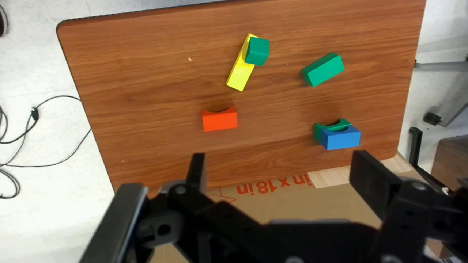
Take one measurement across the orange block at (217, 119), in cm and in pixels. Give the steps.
Physical size ≈ 6.1 cm
Edges: (202, 121), (237, 117)
Size in the image = √((237 - 202)² + (121 - 117)²) = 35 px
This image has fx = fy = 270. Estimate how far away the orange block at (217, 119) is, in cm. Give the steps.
Depth = focal length × physical size / size in the image = 270 × 6.1 / 35 = 47.1 cm
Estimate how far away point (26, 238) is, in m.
1.459
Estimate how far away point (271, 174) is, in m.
0.564
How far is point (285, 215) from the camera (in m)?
0.489
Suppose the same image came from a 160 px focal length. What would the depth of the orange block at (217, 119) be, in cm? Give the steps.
Depth = focal length × physical size / size in the image = 160 × 6.1 / 35 = 27.9 cm
